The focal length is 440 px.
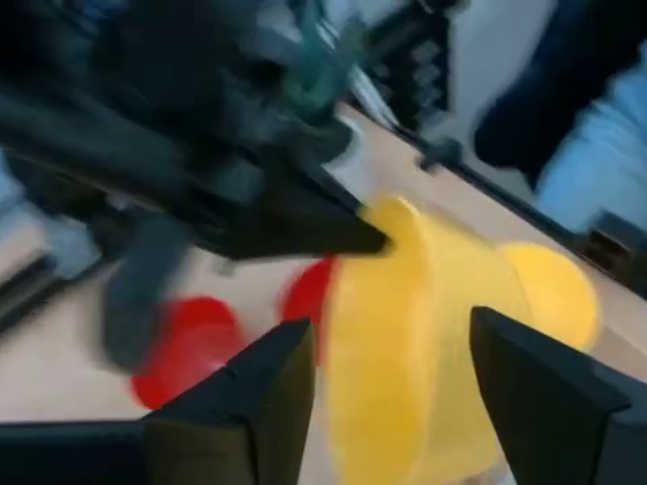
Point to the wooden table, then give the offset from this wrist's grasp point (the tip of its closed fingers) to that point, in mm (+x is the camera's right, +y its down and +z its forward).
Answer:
(23, 364), offset (-365, 122, 414)

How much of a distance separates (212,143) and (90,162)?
43 millimetres

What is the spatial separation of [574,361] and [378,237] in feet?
0.43

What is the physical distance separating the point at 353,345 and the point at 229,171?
10.3 centimetres

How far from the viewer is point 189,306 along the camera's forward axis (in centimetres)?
46.5

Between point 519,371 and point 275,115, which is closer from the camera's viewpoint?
point 519,371

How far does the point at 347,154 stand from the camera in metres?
0.49

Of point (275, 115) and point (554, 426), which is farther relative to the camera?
point (275, 115)

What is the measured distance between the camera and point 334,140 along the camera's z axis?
494 millimetres

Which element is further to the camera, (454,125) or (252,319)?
(454,125)

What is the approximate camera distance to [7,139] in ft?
0.53

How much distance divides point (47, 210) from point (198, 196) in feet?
1.58

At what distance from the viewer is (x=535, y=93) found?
0.70 meters

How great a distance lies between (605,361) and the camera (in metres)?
0.36

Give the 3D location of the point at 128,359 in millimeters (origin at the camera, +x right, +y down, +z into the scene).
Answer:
(-62, 37, 142)

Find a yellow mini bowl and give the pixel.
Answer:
[419, 336]

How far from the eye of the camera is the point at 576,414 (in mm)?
62

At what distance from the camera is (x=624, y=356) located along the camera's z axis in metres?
0.36

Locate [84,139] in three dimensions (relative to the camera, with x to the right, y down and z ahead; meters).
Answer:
(-0.085, -0.037, 0.159)
